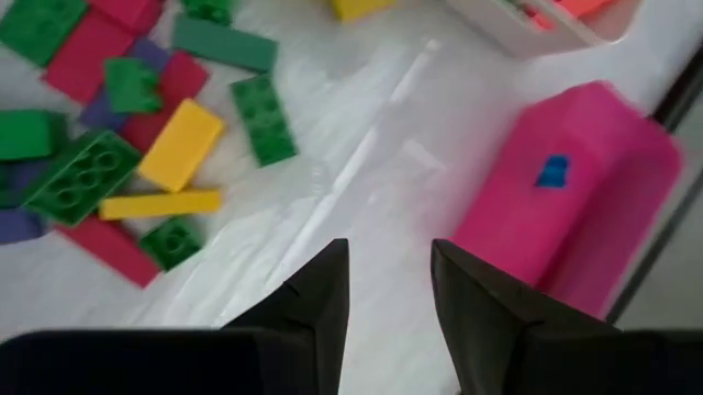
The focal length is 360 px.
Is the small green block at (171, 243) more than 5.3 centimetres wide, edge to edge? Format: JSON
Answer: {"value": false}
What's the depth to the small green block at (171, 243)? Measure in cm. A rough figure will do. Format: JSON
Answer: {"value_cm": 26}
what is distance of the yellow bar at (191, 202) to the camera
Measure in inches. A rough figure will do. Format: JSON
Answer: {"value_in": 10}
